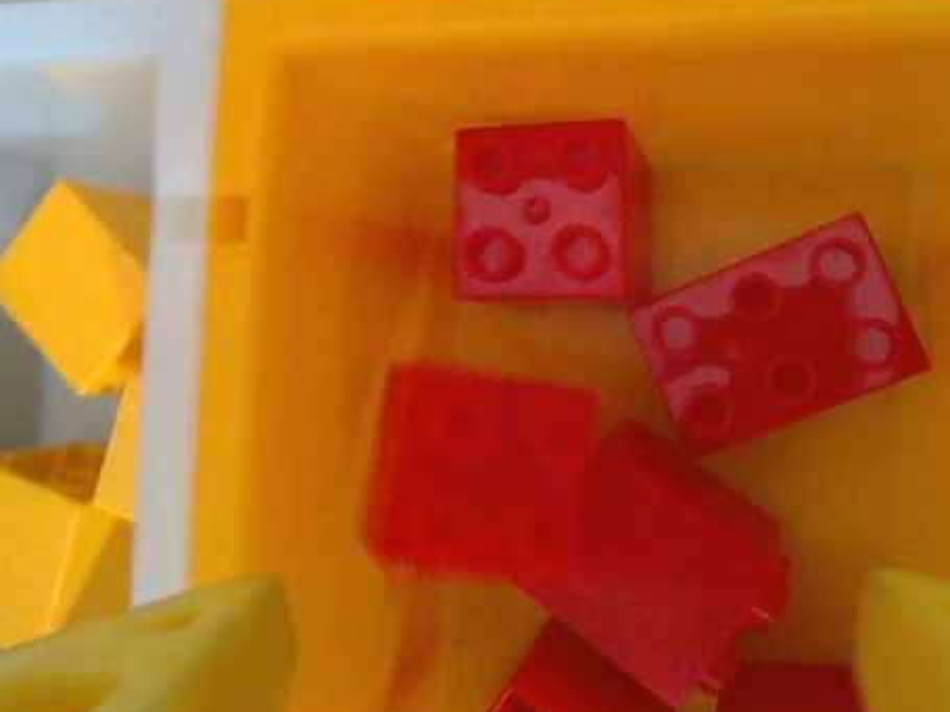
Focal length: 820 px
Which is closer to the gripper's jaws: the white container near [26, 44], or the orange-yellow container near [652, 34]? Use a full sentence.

Of the white container near [26, 44] and the orange-yellow container near [652, 34], the one closer to the gripper's fingertips is the orange-yellow container.

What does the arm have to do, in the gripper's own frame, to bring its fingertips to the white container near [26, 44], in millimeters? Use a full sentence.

Move the gripper 87 millimetres left, 53 millimetres up and 66 millimetres forward.

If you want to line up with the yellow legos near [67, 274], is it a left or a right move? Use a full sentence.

To reach the yellow legos near [67, 274], the hand has to go left.

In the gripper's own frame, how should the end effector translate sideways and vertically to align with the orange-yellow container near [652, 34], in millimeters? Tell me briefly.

Move 11 millimetres right and 57 millimetres up.

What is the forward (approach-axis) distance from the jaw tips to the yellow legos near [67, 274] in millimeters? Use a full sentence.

The remaining forward travel before the fingers are even with the yellow legos near [67, 274] is 96 millimetres.

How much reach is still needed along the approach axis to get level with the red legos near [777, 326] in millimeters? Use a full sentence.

Along the tool axis, the red legos near [777, 326] sits beyond the tool tip by 66 millimetres.

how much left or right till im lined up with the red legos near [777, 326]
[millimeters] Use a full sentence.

To be in line with the red legos near [777, 326], the fingertips should slide 39 millimetres right.

